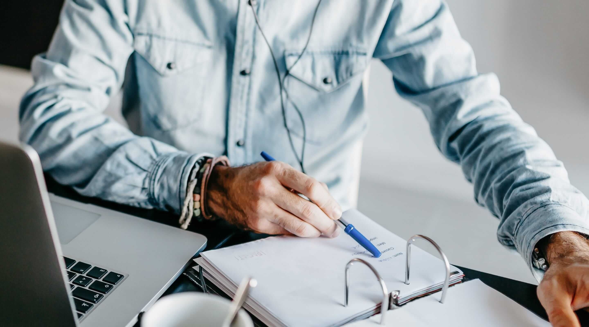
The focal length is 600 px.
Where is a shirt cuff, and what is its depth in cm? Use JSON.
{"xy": [171, 180], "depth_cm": 60.8}
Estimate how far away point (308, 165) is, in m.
0.825
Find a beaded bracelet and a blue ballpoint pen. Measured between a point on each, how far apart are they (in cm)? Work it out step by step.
Beaded bracelet: pixel (198, 190), depth: about 60.8 cm
Blue ballpoint pen: pixel (344, 225), depth: about 54.6 cm
Gap in the image plane: about 14.5 cm
Depth gap = 60.8 - 54.6 = 6.2 cm
Distance = sqrt(gap in the image plane^2 + depth gap^2) = sqrt(14.5^2 + 6.2^2) = 15.8 cm
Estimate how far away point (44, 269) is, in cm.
38.7
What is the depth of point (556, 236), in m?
0.527
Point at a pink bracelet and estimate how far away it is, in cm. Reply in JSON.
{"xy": [205, 181], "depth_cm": 61.4}
